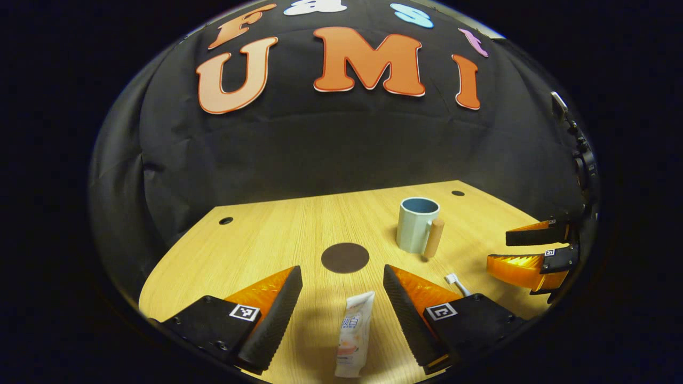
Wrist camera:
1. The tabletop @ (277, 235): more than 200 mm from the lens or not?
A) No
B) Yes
B) Yes
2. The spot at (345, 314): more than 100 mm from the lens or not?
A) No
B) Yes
B) Yes
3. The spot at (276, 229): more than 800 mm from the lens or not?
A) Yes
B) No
B) No
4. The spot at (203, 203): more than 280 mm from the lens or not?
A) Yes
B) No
A) Yes
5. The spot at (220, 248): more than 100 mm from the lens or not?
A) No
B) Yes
B) Yes
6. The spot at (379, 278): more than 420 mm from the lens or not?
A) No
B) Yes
A) No
